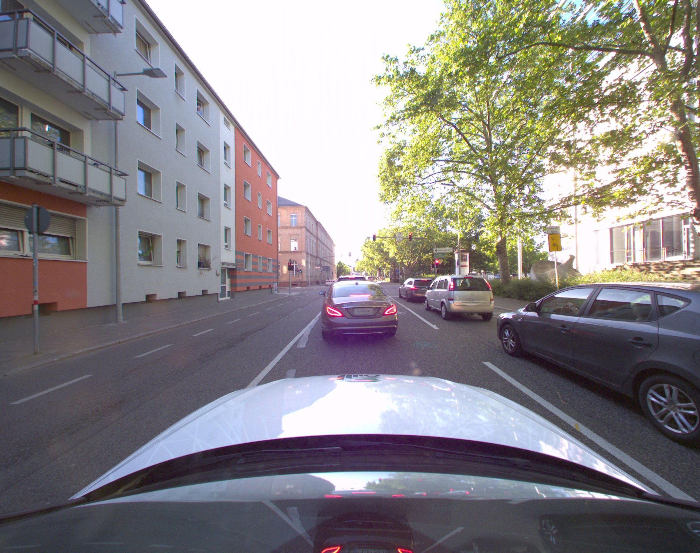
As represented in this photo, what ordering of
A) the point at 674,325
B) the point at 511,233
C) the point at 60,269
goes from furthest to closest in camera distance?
the point at 511,233 → the point at 60,269 → the point at 674,325

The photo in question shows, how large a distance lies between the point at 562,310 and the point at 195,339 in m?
8.10

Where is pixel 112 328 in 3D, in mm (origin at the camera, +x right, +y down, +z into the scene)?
(-7676, 1676, 8290)

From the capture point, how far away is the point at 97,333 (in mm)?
7642

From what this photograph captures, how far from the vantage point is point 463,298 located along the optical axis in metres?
8.94

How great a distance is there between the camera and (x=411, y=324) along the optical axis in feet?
27.3

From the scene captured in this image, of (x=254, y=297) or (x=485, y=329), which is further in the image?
(x=254, y=297)

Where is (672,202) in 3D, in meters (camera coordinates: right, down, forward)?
(9.09, -2.04, 7.51)

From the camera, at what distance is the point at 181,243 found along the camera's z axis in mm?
13021

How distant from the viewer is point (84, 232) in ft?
27.2

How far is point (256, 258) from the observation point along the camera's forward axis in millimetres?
21846

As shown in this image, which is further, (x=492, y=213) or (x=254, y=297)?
(x=254, y=297)

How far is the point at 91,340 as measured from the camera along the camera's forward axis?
6.79 metres

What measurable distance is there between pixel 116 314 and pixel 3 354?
3955 mm

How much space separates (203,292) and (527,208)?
22.2 m

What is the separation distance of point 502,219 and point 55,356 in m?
20.1

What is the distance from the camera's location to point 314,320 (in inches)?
372

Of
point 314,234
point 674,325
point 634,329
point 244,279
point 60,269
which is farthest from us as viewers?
point 314,234

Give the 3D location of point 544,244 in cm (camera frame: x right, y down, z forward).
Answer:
(3446, -553, 4771)

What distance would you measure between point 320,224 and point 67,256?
51922 millimetres

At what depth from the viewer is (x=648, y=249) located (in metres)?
18.5

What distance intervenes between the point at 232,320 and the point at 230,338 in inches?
129

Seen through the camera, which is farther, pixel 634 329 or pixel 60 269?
pixel 60 269
